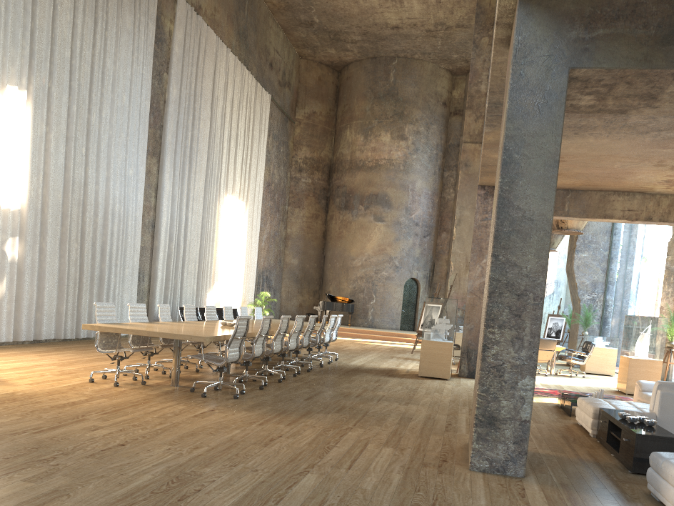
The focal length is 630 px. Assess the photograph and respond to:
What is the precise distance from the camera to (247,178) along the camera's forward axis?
2234 centimetres

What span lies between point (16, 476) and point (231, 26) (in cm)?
1892

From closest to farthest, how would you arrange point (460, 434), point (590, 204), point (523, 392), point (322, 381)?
point (523, 392) < point (460, 434) < point (322, 381) < point (590, 204)

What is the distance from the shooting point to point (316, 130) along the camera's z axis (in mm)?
28609

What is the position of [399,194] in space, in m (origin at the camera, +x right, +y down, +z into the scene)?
(2.61, -2.42, 26.91)

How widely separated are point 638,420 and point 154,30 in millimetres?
13928

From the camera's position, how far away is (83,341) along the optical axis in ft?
43.1

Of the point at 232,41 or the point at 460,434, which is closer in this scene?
the point at 460,434

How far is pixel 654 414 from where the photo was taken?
6.91 meters

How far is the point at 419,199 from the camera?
27172 mm

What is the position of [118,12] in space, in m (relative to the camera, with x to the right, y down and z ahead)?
(-4.64, -5.03, 14.15)

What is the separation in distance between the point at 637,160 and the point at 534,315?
6.08 m

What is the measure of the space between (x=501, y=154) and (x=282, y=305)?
2286cm

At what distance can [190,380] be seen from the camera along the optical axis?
28.7 ft

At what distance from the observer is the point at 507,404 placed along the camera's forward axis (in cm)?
500

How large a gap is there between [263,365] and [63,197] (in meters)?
5.43

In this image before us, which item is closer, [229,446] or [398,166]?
[229,446]

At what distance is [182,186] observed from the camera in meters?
17.4

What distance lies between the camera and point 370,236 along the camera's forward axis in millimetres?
26813

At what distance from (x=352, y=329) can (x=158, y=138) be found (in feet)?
36.6

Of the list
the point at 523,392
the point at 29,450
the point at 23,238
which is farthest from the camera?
the point at 23,238

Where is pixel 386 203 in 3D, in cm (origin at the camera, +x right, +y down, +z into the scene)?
(208, -203, 2684)

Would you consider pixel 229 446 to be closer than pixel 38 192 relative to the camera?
Yes
